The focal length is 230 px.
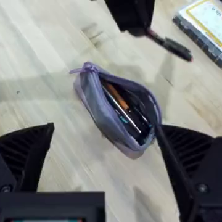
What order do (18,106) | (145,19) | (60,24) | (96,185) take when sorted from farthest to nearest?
(60,24) → (18,106) → (96,185) → (145,19)

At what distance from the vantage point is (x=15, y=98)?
503mm

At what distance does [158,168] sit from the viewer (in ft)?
1.550

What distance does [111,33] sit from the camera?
0.597m

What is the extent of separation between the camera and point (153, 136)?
0.458 metres

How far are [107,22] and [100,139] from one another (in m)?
0.329

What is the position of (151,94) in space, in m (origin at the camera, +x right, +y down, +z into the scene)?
(0.074, -0.030, 0.419)

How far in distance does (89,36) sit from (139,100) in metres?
0.241

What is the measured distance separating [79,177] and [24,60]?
311 millimetres

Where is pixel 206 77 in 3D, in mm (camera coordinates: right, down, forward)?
(237, -84, 569)

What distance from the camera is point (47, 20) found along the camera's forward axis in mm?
597

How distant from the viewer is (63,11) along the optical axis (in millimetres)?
612

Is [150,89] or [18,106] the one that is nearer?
[18,106]

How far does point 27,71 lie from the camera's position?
532 mm

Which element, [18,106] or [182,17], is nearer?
[18,106]

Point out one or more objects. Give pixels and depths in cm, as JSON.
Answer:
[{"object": "orange pen", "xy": [117, 98], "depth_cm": 48.3}]

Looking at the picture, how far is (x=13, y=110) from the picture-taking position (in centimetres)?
49.3

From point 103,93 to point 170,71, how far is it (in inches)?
8.18
